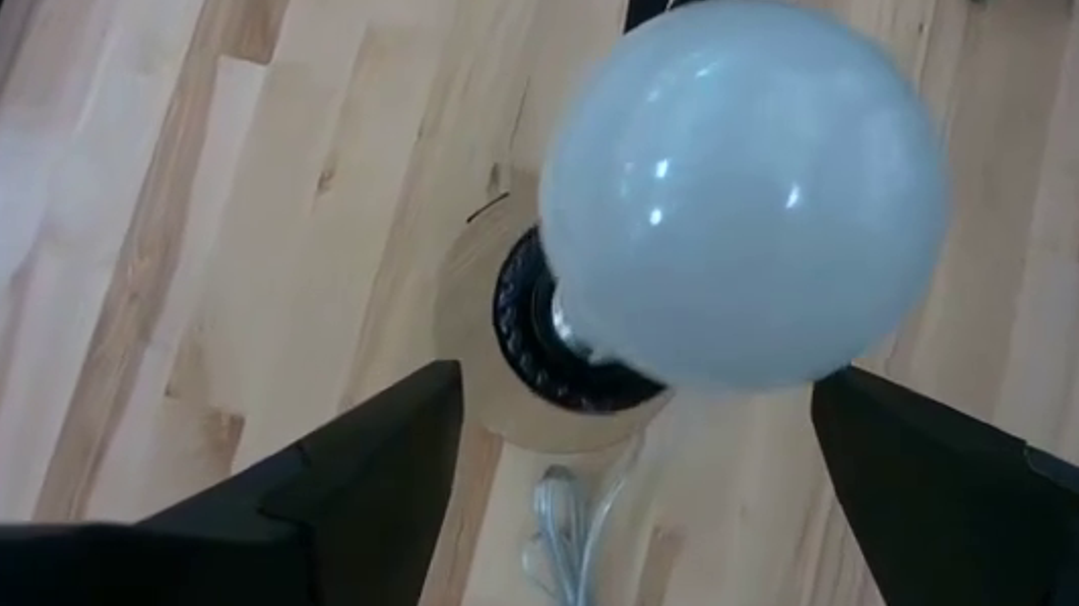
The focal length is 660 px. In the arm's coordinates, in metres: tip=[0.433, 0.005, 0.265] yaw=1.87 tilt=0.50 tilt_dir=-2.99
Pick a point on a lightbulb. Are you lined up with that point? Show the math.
Lightbulb: at (740, 194)
Where the gripper would land: (641, 388)
Error right in the image ≈ 0.007 m
Error up in the image ≈ 0.024 m
Image right, in the arm's axes = (cos(yaw), sin(yaw)) = (cos(1.87), sin(1.87)) = (-0.295, 0.956)
Image up, in the arm's axes = (-sin(yaw), cos(yaw)) = (-0.956, -0.295)
Move = error right × image right + error up × image up = 0.007 × (-0.295, 0.956) + 0.024 × (-0.956, -0.295) = (-0.025, 0.000) m
New position = tip + move = (0.433, 0.005) + (-0.025, 0.000) = (0.408, 0.005) m
Distance to move = √((-0.025)² + 0.000²) = 0.025 m
Lined up (within 0.02 m)? 0.025 ≥ 0.02, so no
